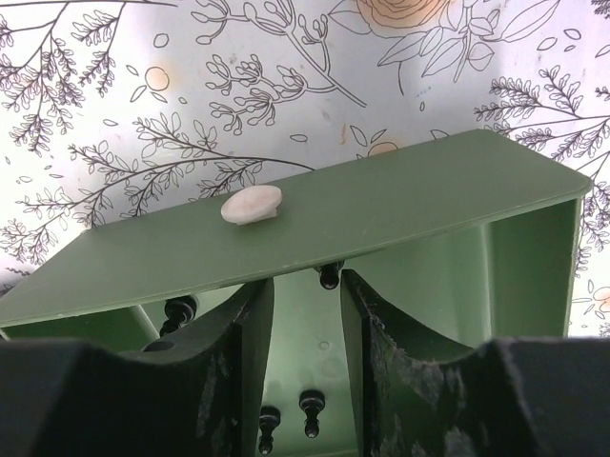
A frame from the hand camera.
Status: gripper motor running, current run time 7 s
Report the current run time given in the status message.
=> 7 s
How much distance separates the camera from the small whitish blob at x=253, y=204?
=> About 0.118 m from the camera.
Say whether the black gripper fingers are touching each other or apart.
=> Apart
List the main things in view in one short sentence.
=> A green box-like object with black knobs, a small pale lump, black gripper fingers and a white surface with a floral print are in view.
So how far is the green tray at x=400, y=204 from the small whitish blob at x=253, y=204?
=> Close to 0.045 m.
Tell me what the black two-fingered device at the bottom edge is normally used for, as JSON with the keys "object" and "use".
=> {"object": "gripper", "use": "grasping and holding objects"}
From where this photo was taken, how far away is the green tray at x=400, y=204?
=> Depth: 0.109 m.
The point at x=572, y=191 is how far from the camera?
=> It's about 0.089 m away.
